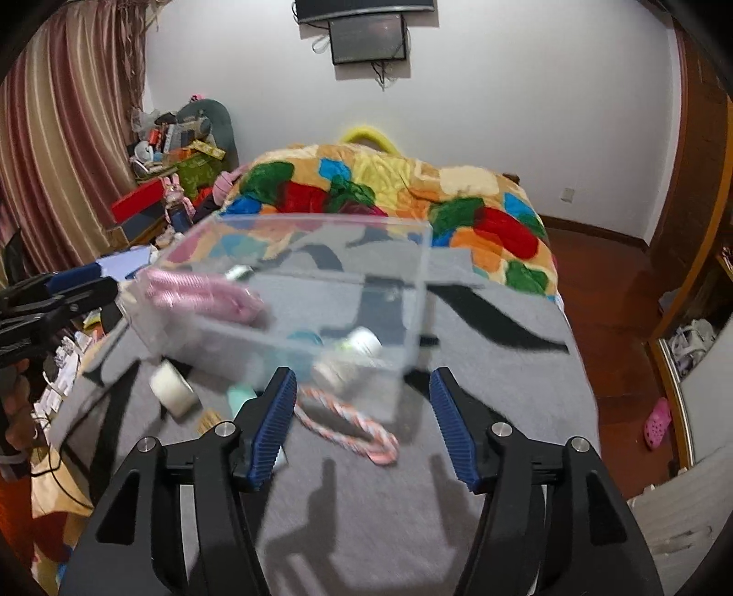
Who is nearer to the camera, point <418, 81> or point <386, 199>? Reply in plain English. Depth-wise, of point <418, 81> and point <386, 199>, the nearer is point <386, 199>.
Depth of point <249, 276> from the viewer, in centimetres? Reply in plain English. Point <249, 276> is at a depth of 32.7 cm.
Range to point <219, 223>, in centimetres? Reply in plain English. The depth of point <219, 223> is 29.8 cm.
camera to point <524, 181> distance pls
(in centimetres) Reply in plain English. Seen from the camera, point <524, 181> lies at a depth of 141.2 cm.
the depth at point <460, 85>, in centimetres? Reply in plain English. In camera coordinates, point <460, 85> has a depth of 111.2 cm.
